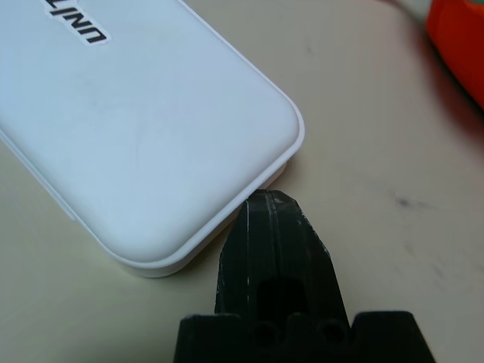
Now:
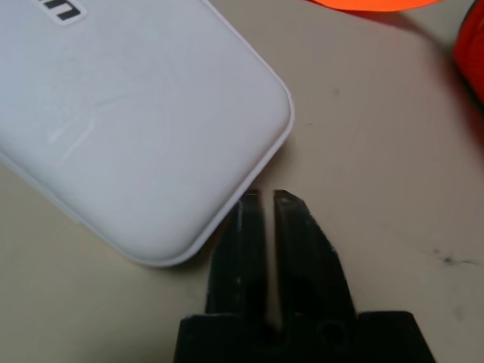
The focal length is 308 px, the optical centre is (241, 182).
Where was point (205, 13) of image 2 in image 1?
out of view
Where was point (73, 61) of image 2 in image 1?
out of view
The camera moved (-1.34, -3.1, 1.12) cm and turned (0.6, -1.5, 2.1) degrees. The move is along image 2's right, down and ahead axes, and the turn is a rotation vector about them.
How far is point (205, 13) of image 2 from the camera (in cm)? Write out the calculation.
Same point in image 1: out of view, so can't triangulate
Depth ~ 12.7 cm
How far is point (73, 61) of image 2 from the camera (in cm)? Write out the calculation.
Same point in image 1: out of view, so can't triangulate
Depth ~ 10.3 cm
